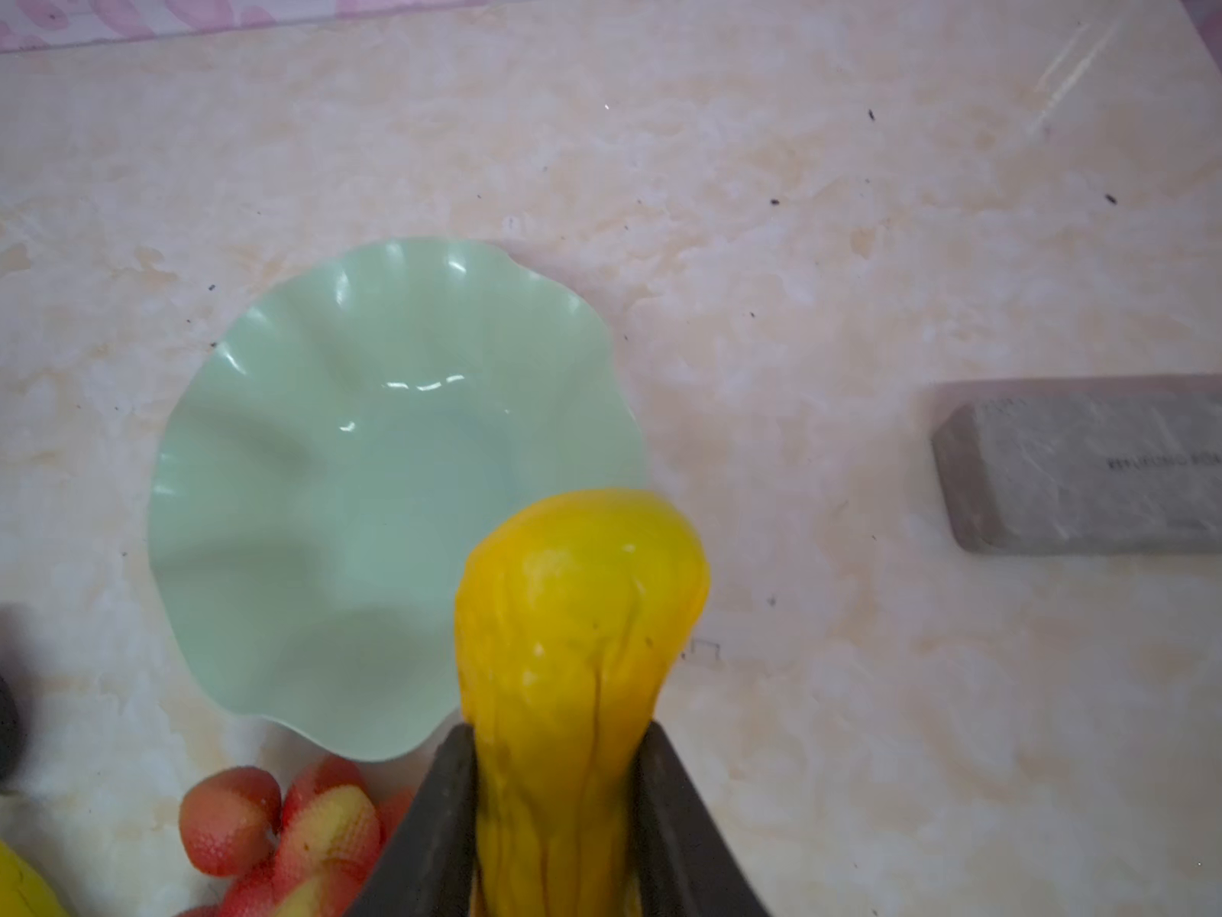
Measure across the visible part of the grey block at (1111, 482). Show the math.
Actual span ~ 6.8 cm
Endpoints: (1110, 395), (1112, 552)
Apparent span = sqrt((1112 - 1110)**2 + (552 - 395)**2) = 157 px
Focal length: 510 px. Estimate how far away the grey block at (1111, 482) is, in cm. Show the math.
Depth = focal length * actual span / apparent span = 510 * 6.8 / 157 = 22.1 cm
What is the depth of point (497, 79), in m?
0.393
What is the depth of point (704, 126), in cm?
35.9
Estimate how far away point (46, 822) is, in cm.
25.5
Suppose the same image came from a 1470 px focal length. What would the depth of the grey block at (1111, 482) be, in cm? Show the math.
Depth = focal length * actual span / apparent span = 1470 * 6.8 / 157 = 63.7 cm
